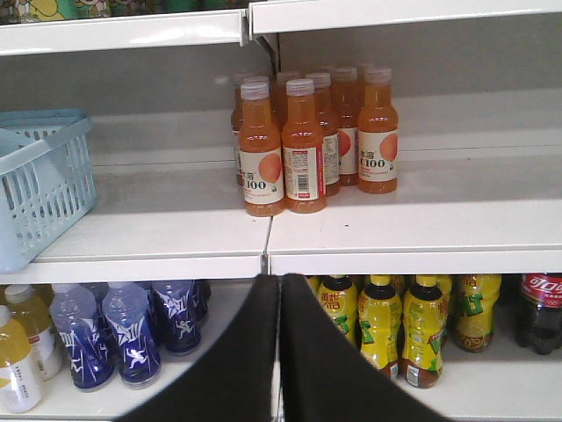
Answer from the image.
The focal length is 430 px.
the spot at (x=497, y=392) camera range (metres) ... 0.692
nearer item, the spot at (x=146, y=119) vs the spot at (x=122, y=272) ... spot at (x=122, y=272)
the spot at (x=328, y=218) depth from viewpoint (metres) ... 0.647
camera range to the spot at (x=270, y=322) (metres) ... 0.090
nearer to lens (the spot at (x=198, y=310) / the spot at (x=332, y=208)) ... spot at (x=332, y=208)
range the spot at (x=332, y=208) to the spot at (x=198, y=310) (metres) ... 0.369
